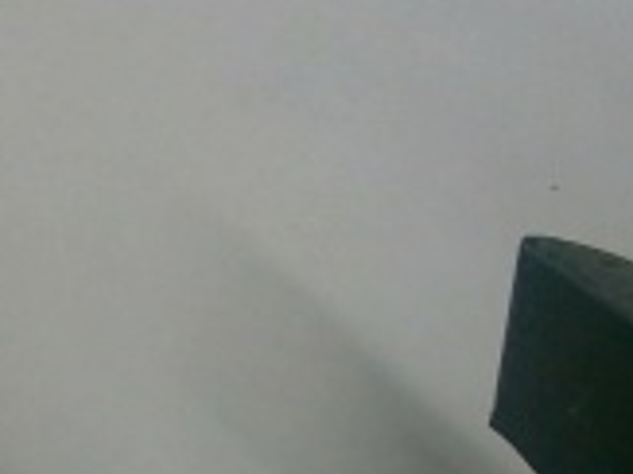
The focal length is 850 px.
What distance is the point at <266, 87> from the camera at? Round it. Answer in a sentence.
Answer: The point at <266, 87> has a depth from the camera of 18 centimetres.
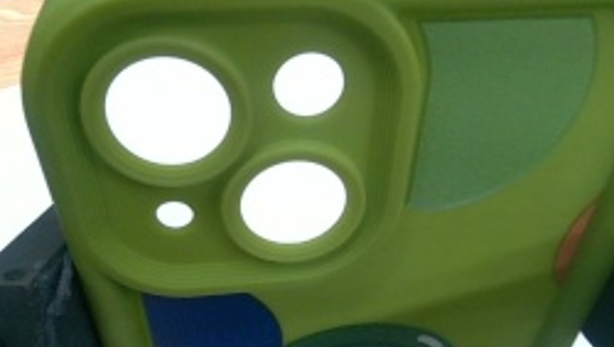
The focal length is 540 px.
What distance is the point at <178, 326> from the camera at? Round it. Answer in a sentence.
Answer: The point at <178, 326> has a depth from the camera of 8 centimetres.
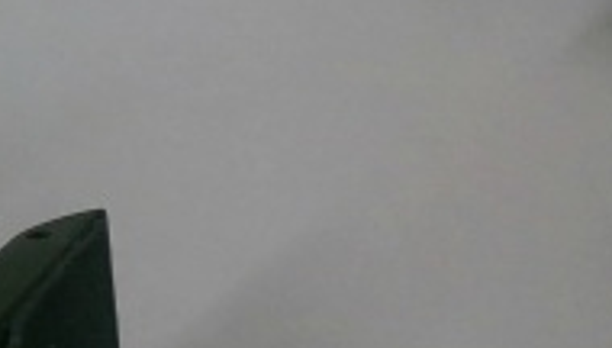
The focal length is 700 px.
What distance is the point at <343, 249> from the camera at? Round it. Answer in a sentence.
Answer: The point at <343, 249> has a depth from the camera of 19 centimetres.
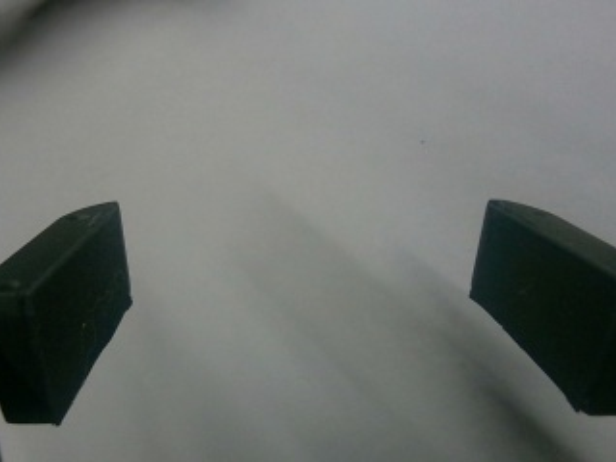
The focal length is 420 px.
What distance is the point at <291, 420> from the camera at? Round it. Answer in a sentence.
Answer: The point at <291, 420> has a depth from the camera of 12 centimetres.
